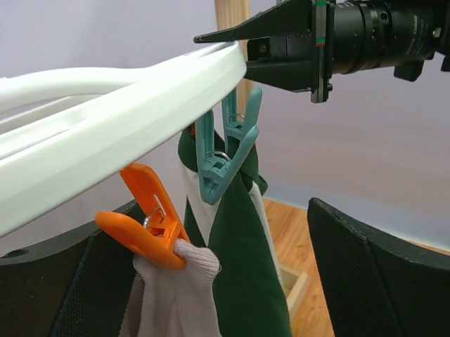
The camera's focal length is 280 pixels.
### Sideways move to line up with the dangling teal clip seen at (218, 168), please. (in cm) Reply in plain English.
The left/right gap between the gripper fingers and the dangling teal clip seen at (218, 168) measures 0.5 centimetres to the left.

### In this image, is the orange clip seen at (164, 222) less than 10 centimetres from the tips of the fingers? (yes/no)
yes

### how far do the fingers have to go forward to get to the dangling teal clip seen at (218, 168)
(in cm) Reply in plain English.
Moving straight along its axis, the tool tip reaches the level of the dangling teal clip seen at (218, 168) after 1.9 centimetres.

